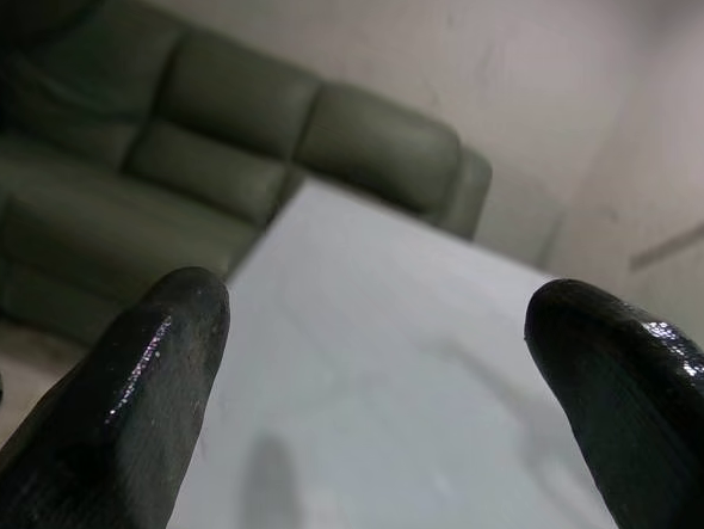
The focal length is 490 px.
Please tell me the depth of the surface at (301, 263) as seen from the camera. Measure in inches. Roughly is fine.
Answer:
18 inches
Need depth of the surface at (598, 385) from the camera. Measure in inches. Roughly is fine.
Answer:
3 inches
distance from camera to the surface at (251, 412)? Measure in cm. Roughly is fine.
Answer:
23 centimeters
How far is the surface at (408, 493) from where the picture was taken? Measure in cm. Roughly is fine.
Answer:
23 centimeters
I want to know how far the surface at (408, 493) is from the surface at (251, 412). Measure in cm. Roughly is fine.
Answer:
8 centimeters
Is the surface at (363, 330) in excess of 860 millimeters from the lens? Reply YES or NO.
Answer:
NO
